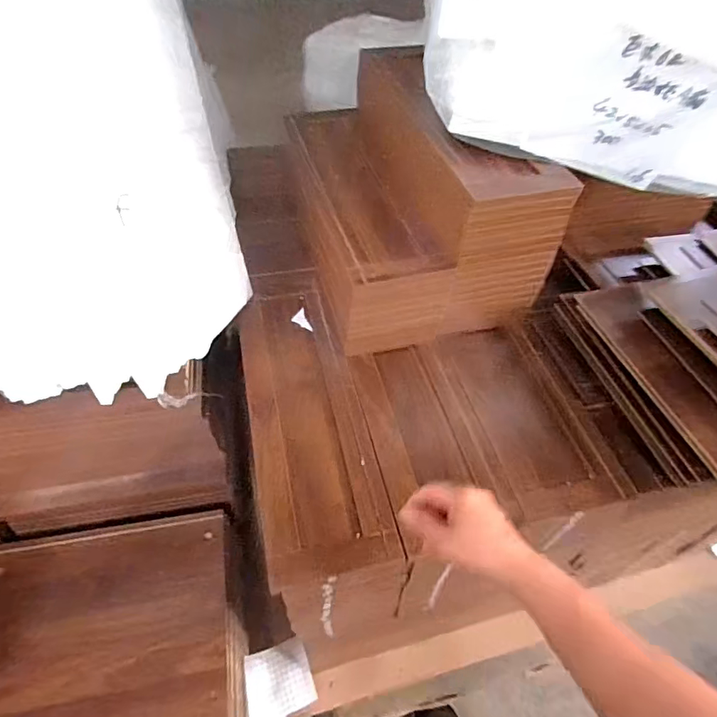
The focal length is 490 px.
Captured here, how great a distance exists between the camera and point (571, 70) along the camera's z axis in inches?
24.26

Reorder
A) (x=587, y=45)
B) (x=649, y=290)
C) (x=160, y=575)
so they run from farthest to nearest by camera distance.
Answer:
1. (x=160, y=575)
2. (x=649, y=290)
3. (x=587, y=45)

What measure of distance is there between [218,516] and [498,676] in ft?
2.497

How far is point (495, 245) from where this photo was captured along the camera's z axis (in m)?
0.723

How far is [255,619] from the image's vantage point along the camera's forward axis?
41.30 inches

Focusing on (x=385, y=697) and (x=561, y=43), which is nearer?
(x=561, y=43)

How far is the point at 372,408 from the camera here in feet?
2.436

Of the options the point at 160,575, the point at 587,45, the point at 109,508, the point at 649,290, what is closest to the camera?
the point at 587,45

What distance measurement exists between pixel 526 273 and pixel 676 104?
282mm

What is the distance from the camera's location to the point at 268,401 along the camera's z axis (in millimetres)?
734

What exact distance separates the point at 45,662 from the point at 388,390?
74.1 centimetres

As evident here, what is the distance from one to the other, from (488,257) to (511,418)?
0.819ft

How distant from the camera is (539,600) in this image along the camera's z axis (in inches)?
15.20

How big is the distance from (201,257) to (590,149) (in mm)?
585

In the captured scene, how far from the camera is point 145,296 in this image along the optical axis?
67.8 cm

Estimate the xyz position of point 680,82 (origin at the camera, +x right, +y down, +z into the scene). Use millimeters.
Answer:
(401, -344, 607)

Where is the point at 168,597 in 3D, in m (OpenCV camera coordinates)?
(-0.352, 0.444, 0.904)

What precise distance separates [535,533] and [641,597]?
35.94 inches

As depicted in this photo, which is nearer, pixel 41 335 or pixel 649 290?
pixel 41 335

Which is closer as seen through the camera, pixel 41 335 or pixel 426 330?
pixel 41 335

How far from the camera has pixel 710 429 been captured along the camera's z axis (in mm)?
622

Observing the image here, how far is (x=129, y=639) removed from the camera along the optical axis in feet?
2.820

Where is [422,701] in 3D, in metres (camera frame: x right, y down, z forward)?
(0.139, 0.747, 1.060)
